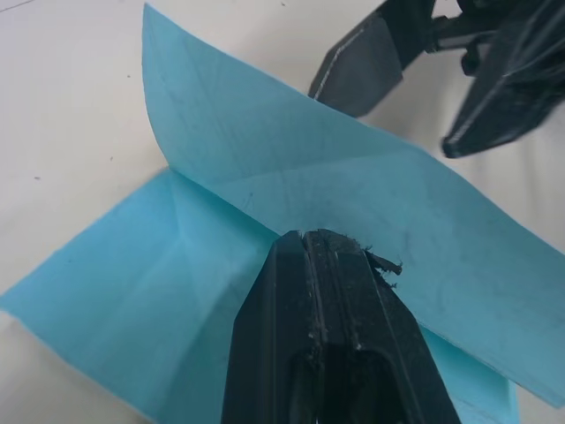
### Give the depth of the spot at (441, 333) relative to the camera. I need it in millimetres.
90mm

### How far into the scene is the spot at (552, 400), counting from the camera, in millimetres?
90mm

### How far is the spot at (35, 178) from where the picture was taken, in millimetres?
109mm

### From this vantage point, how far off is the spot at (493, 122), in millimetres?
95mm

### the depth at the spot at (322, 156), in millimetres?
85mm

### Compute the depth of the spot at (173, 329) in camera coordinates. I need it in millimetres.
90mm

